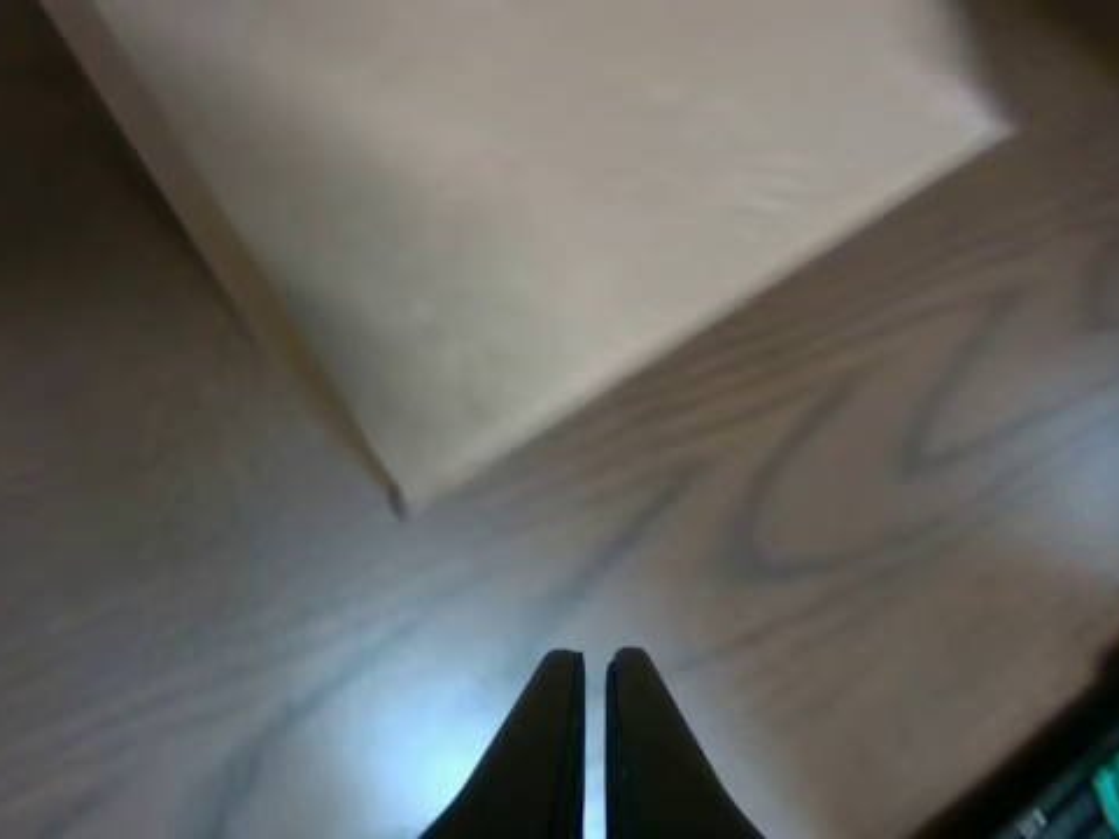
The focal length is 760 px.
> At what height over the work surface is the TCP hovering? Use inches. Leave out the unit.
6.6
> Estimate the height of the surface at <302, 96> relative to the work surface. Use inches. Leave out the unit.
4.1
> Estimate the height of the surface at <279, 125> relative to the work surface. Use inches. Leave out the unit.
4.1
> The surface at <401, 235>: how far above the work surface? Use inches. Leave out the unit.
4.1
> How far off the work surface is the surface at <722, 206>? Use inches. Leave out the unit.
4.1
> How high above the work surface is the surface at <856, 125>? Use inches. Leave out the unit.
4.1
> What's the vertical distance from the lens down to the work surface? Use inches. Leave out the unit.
10.1
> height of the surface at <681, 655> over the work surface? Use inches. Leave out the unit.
0.0
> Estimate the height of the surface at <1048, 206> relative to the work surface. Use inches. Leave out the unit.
0.0
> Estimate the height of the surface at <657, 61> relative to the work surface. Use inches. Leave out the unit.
4.1
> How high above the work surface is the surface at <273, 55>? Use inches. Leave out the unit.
4.1
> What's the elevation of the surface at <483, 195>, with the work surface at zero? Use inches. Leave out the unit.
4.1
